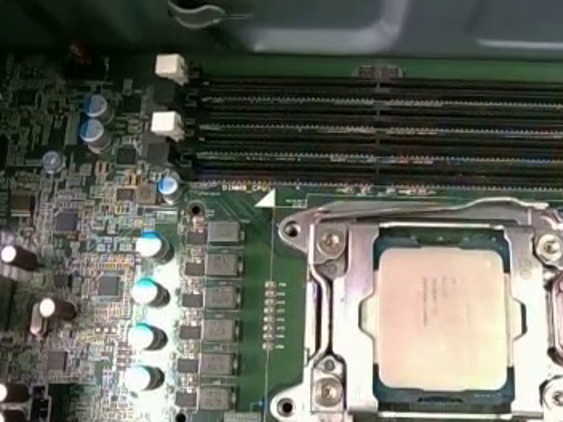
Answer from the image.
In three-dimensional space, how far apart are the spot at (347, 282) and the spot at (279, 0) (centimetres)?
around 9.1 cm
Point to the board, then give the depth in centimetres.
(96, 314), 20.5 cm
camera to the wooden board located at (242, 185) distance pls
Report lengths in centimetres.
not visible
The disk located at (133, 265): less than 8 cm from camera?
no disk visible
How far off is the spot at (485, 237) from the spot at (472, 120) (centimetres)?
around 4.0 cm
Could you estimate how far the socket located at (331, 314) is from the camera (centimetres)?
around 19.5 cm
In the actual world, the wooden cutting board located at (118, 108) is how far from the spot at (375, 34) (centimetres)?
no wooden cutting board visible
